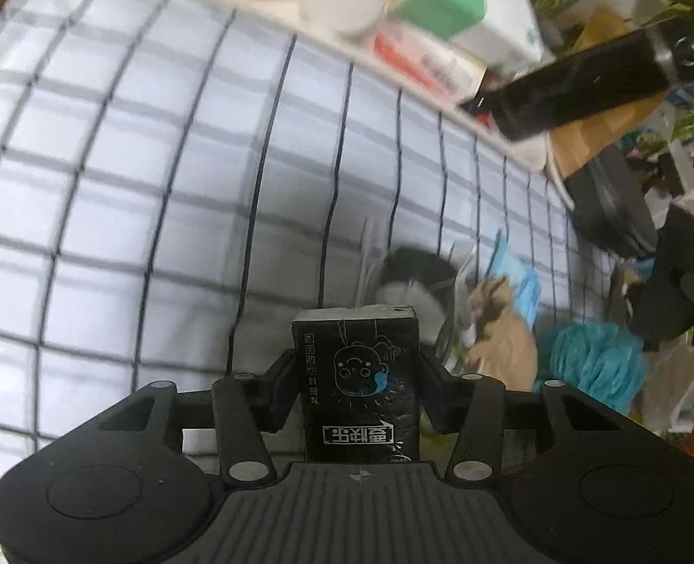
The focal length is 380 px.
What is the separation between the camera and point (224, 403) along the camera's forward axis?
90 mm

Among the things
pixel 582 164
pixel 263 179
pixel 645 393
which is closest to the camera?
pixel 263 179

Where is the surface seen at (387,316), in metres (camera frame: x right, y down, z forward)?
(0.014, 0.012, 0.128)

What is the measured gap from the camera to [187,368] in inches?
6.32

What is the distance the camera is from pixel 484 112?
319 mm

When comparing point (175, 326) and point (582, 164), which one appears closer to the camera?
point (175, 326)

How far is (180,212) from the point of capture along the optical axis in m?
0.168

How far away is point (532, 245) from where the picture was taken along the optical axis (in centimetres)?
35.3

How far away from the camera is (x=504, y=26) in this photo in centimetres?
22.6

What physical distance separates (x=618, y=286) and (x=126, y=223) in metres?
0.631

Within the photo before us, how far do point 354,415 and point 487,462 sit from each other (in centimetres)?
7.6

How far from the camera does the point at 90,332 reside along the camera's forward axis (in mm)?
137

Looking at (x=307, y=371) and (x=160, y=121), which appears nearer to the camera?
(x=307, y=371)

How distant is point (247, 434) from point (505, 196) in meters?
0.336

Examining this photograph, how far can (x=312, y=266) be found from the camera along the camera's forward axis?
20.7 centimetres

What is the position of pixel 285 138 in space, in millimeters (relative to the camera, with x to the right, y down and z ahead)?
(-36, -83, 206)

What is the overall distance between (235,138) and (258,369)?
122 millimetres

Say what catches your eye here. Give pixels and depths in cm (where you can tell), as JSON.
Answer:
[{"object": "grid-checked cloth", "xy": [134, 177], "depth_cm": 15.6}, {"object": "blue packet", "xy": [518, 284]}]
